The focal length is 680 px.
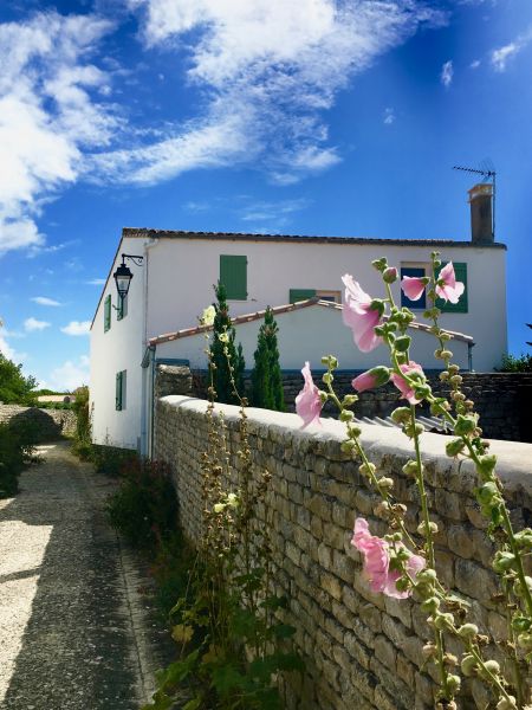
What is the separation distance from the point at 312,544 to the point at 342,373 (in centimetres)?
1114

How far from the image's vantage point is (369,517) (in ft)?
9.23

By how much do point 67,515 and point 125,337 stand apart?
298 inches

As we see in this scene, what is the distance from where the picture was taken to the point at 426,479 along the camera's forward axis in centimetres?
229

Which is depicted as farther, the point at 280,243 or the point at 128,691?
the point at 280,243

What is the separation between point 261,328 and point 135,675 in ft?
26.9

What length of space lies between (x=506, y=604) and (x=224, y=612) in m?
3.55

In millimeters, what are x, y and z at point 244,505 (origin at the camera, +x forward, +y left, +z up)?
(4492, 145, -999)

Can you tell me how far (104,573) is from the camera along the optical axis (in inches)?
310

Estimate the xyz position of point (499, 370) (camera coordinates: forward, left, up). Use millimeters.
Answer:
(18547, -6392, -437)

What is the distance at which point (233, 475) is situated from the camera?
18.6 ft

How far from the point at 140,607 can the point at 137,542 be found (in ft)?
7.84

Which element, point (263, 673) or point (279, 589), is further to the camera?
point (279, 589)

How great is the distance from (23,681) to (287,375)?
9.50m

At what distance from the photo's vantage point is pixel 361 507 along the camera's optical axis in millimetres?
2906

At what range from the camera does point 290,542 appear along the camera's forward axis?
4.06m

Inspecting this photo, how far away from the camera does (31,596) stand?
7.00 metres

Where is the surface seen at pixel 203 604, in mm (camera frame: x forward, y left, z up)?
(4762, 436, -1749)

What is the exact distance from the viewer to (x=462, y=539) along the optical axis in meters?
2.09

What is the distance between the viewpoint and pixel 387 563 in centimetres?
166

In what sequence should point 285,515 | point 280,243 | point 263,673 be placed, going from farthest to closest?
point 280,243 > point 285,515 > point 263,673

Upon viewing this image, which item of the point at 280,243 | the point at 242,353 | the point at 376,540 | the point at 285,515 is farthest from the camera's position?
the point at 280,243

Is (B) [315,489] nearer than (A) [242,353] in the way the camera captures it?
Yes
